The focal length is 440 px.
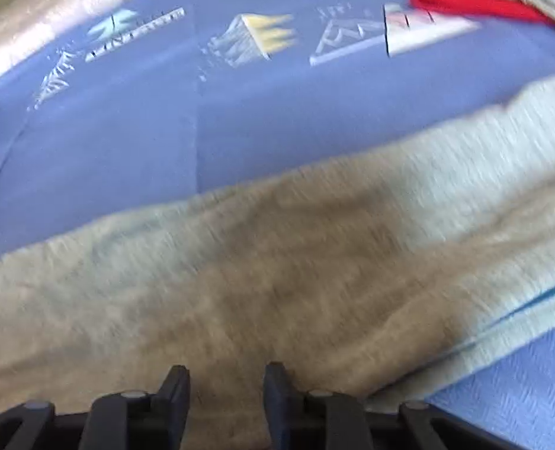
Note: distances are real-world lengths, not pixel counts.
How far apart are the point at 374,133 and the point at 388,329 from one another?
143 millimetres

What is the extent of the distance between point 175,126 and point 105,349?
0.689ft

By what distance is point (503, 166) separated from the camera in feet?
0.593

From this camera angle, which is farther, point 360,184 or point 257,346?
point 360,184

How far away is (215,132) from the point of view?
32.0 centimetres

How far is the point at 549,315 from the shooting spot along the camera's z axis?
137 millimetres

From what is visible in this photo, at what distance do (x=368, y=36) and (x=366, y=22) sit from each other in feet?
0.100

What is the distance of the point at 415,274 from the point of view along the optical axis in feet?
0.544

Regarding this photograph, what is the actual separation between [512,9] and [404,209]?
23.8 cm

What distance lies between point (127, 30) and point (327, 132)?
51.7cm

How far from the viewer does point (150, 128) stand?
1.190 feet

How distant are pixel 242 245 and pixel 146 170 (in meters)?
0.146

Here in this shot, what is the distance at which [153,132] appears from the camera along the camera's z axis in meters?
0.356

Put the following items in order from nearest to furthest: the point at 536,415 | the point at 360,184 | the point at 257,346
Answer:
the point at 536,415 → the point at 257,346 → the point at 360,184

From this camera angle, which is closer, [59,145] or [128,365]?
[128,365]

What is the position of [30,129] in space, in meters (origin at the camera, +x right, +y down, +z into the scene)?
(-0.310, -0.130, 0.496)

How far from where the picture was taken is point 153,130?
14.10 inches

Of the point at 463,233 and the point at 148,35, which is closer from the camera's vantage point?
the point at 463,233

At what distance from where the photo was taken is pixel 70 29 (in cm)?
78.5

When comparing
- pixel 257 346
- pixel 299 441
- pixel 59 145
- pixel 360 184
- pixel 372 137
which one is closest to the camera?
pixel 299 441

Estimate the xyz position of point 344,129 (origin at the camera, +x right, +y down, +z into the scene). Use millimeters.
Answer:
(42, -60, 273)

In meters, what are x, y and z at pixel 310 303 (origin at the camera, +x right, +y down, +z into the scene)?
(0.013, 0.031, 0.176)

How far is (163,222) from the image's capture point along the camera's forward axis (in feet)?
0.739
